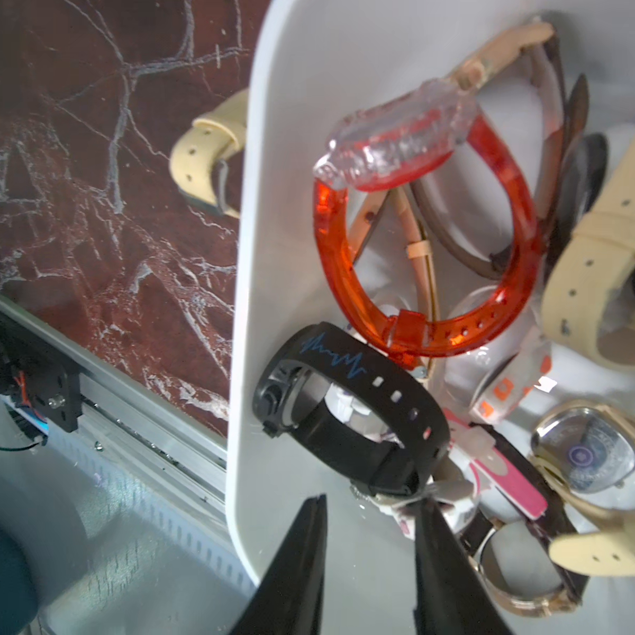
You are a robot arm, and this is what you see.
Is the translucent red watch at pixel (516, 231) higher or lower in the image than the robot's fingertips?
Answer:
Higher.
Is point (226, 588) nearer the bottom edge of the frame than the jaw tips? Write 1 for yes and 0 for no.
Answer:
1.
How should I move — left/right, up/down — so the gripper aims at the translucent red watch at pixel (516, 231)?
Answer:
4.4 centimeters to the right / 6.1 centimeters up.
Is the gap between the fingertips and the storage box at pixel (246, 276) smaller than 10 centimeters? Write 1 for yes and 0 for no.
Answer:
1
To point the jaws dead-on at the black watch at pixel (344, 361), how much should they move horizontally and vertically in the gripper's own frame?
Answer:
0.8 centimeters to the left / 2.0 centimeters up.
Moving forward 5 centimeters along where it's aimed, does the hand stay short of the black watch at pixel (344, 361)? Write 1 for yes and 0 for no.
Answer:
0
